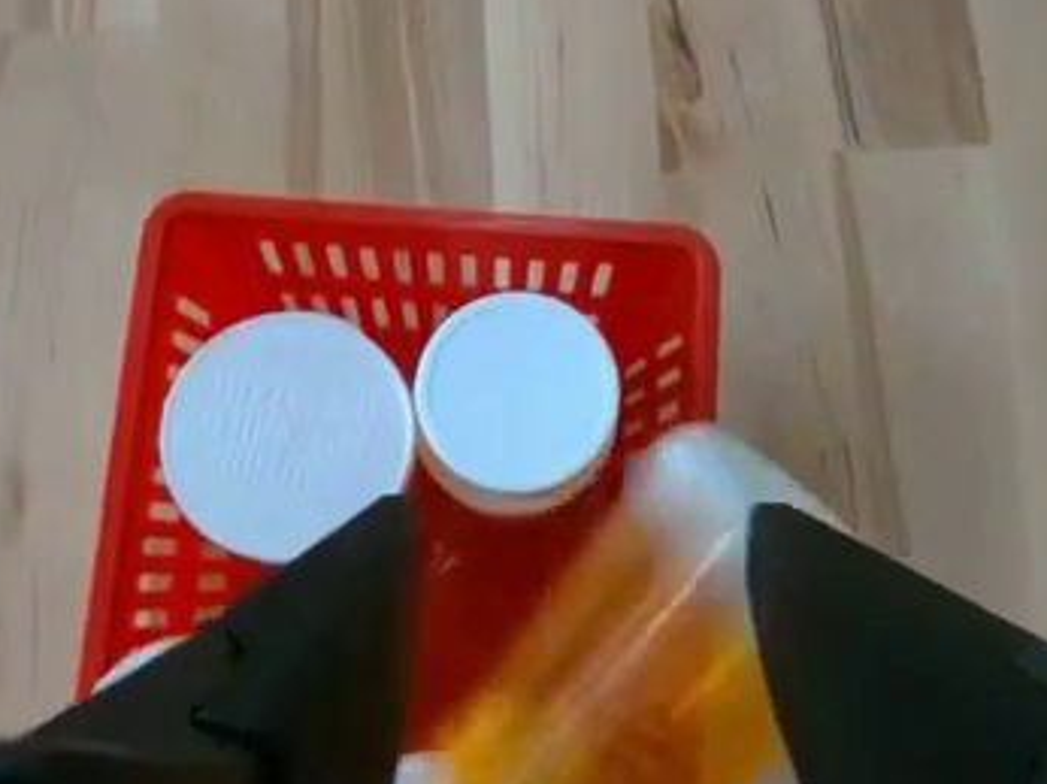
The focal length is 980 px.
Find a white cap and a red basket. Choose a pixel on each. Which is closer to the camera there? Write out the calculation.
White cap: at (292, 422), depth ≈ 17.4 cm
Red basket: at (243, 255), depth ≈ 20.5 cm
Comparison: 17.4 < 20.5
Closer: white cap
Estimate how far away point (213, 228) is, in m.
0.198
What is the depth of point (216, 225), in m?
0.197
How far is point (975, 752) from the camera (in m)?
0.065
